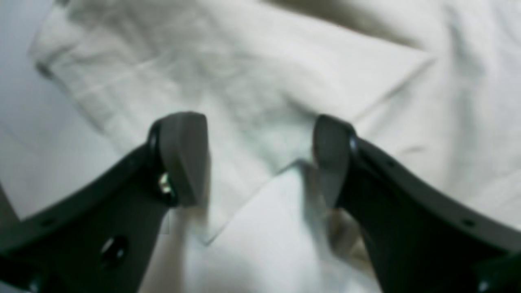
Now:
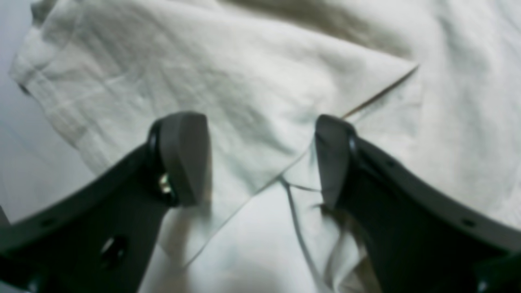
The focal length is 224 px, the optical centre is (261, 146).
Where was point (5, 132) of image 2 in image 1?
[21, 120]
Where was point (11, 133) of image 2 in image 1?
[27, 121]
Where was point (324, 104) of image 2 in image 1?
[340, 108]
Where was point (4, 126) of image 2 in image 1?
[20, 114]
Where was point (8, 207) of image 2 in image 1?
[22, 194]
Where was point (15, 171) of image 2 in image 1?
[31, 159]
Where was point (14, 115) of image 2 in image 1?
[31, 103]
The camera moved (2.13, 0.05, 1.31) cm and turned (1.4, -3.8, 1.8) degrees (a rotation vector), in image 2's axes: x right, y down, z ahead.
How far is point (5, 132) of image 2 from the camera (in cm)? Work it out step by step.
Same point in image 1: (21, 120)
Lens distortion: too large to triangulate
Depth ≈ 16.0 cm
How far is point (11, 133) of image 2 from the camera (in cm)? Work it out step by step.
Same point in image 1: (27, 121)
Lens distortion: too large to triangulate
Depth ≈ 15.9 cm
